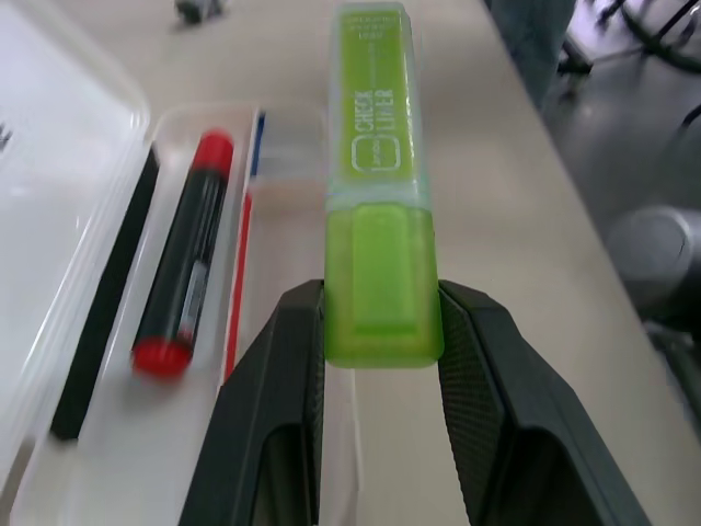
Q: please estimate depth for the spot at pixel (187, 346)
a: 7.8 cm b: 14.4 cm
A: b: 14.4 cm
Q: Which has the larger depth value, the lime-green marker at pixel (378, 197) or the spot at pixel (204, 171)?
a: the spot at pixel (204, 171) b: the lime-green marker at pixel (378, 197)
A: a: the spot at pixel (204, 171)
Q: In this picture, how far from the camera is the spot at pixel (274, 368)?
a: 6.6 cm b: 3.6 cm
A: a: 6.6 cm
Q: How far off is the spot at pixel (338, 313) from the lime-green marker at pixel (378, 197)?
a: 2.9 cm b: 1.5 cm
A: a: 2.9 cm
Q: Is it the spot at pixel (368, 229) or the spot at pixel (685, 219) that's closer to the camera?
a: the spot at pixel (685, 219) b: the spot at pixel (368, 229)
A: b: the spot at pixel (368, 229)
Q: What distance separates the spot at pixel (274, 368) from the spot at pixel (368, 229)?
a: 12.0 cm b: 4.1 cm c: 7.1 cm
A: b: 4.1 cm
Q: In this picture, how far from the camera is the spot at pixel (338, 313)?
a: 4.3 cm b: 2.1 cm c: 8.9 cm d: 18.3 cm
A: c: 8.9 cm
